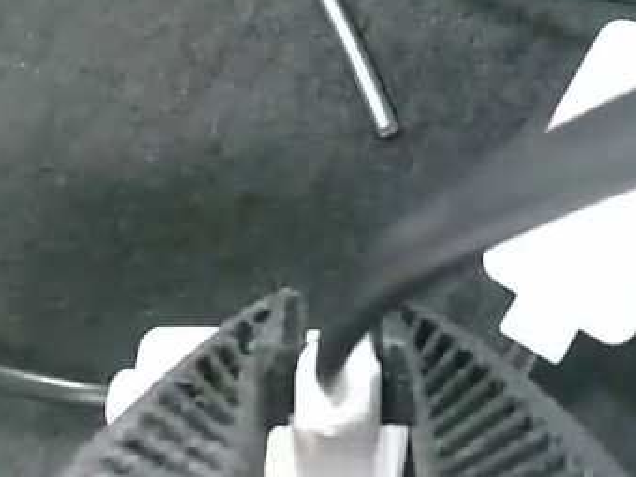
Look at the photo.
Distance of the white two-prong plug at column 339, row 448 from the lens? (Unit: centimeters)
12.1 cm
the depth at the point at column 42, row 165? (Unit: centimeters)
20.7 cm
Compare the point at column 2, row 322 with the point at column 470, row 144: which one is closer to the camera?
the point at column 470, row 144
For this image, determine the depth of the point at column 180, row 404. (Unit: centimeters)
10.5 cm
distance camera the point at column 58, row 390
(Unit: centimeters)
18.7 cm
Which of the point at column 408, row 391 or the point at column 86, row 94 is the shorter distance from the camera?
the point at column 408, row 391
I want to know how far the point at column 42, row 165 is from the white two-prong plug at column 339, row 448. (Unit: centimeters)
11.8 cm
